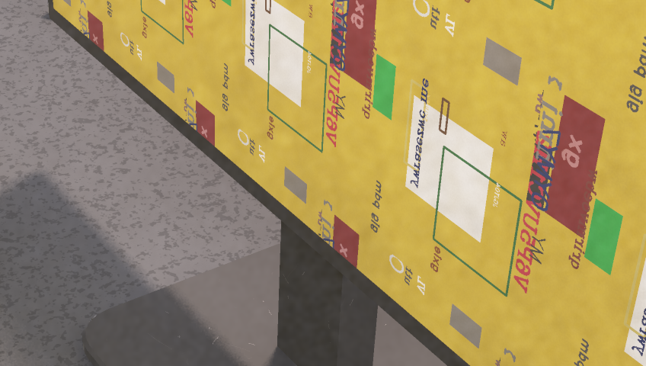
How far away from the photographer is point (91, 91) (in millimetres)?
972

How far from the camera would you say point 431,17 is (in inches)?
19.71

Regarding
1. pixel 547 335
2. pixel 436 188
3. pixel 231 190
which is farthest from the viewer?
pixel 231 190

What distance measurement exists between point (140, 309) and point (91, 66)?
0.319 meters

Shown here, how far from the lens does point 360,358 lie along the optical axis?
680mm

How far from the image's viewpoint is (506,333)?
52.2 centimetres

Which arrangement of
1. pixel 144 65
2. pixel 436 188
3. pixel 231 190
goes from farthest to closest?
1. pixel 231 190
2. pixel 144 65
3. pixel 436 188

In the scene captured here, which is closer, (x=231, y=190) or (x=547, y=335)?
(x=547, y=335)

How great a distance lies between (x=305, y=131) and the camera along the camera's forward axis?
0.606 meters

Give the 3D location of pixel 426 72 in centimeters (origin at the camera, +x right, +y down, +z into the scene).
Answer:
(4.2, -4.5, 51.4)

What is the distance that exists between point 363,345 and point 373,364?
0.039 metres

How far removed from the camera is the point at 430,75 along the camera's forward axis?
1.682 ft

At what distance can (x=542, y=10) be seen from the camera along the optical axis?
448 mm

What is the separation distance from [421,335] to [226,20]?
0.613ft

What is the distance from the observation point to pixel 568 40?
441 millimetres

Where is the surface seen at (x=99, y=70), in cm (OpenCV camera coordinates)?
(-17.6, -8.8, 100.0)

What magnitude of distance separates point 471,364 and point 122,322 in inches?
10.13

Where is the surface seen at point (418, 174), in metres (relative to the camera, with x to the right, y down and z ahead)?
(0.041, -0.003, 0.540)

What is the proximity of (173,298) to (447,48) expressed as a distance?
31.4cm

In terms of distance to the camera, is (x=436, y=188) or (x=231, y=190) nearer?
(x=436, y=188)

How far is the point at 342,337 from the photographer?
662mm

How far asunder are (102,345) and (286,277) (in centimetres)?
11.6
